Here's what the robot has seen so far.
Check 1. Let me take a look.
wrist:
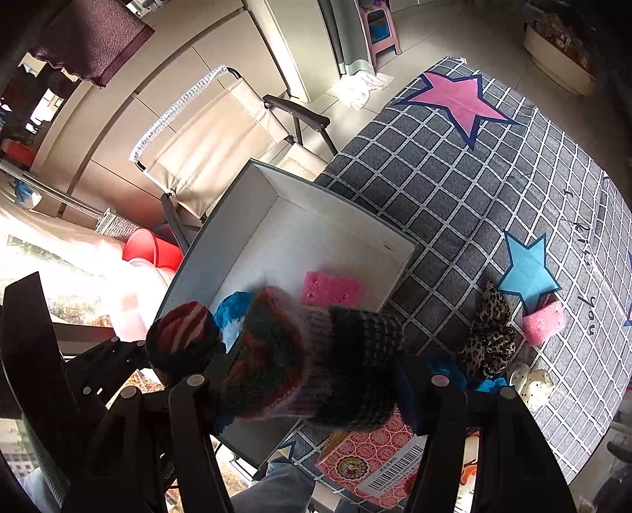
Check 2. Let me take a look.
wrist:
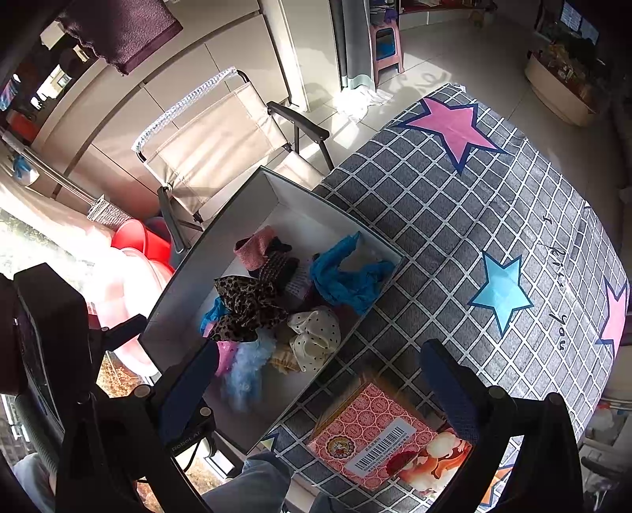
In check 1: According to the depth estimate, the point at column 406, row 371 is 8.3 centimeters from the camera.
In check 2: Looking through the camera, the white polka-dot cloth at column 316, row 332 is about 24.7 centimeters away.
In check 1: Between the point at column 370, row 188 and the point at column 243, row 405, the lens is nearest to the point at column 243, row 405.
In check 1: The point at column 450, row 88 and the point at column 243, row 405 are 53.4 centimeters apart.
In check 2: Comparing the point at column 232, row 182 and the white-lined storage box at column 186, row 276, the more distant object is the point at column 232, row 182.
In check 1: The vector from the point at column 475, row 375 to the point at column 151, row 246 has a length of 106.4 centimeters.
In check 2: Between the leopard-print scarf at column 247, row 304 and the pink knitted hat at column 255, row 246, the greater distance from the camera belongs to the pink knitted hat.
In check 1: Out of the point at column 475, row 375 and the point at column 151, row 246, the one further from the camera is the point at column 151, row 246.
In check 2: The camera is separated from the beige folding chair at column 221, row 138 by 62.1 centimeters.
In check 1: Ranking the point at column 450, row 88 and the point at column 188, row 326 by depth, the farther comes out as the point at column 450, row 88.
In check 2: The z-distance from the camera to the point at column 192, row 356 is 8.4 centimeters.
